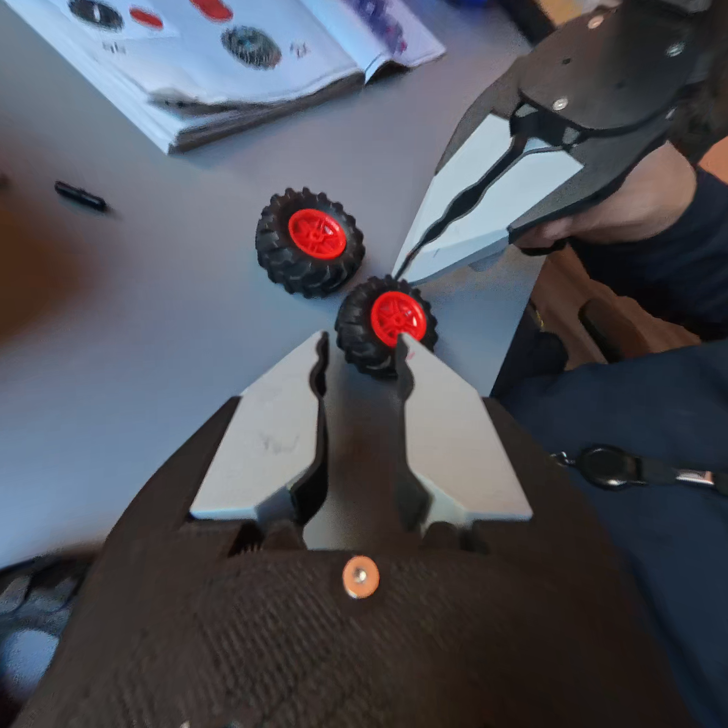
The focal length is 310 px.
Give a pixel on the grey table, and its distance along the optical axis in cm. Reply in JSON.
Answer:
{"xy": [157, 315], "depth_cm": 13.4}

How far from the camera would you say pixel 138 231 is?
0.14 metres

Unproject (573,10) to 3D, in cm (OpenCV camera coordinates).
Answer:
(34.6, -58.3, 50.4)

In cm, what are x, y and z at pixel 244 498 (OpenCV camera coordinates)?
(-2.6, 2.9, 6.5)

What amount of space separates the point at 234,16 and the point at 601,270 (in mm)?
345

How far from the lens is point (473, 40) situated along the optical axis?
1.385 feet

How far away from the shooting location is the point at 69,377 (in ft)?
0.37

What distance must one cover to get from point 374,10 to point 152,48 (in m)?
0.27

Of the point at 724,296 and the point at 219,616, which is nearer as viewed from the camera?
the point at 219,616

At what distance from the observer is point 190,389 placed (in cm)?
13.1

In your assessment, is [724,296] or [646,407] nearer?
[646,407]

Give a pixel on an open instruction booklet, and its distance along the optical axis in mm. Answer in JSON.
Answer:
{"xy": [236, 59], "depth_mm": 196}

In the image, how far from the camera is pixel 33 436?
0.10m

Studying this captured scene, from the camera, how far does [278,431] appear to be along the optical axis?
82 millimetres

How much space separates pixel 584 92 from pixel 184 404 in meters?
0.23

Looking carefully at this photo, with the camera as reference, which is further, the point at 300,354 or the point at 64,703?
the point at 300,354

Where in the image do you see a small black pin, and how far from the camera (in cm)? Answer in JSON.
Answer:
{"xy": [80, 195], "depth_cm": 13.0}

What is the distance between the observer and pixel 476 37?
0.43 meters

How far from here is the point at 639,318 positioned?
2.06 metres

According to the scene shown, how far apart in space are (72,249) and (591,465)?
31.4 cm
